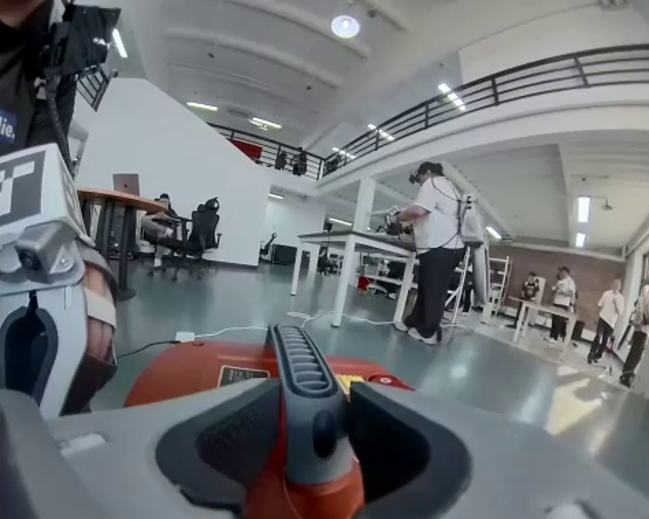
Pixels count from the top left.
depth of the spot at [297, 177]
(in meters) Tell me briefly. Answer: It's roughly 5.76 m from the lens.
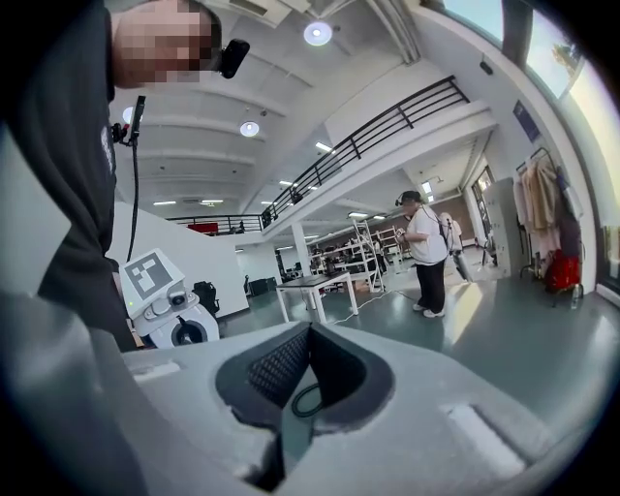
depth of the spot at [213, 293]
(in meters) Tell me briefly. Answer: It's roughly 2.32 m from the lens.
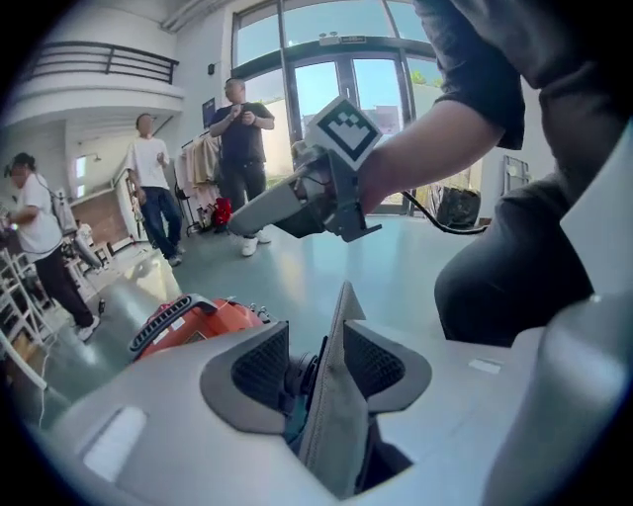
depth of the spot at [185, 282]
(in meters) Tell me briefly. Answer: It's roughly 0.96 m from the lens.
